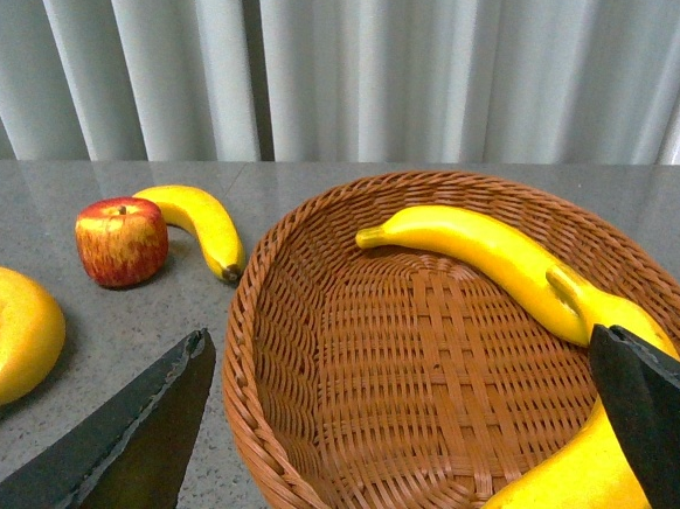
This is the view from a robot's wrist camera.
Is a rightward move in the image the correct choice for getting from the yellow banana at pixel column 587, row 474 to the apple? no
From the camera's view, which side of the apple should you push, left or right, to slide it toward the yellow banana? left
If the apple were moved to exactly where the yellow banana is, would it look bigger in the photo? yes
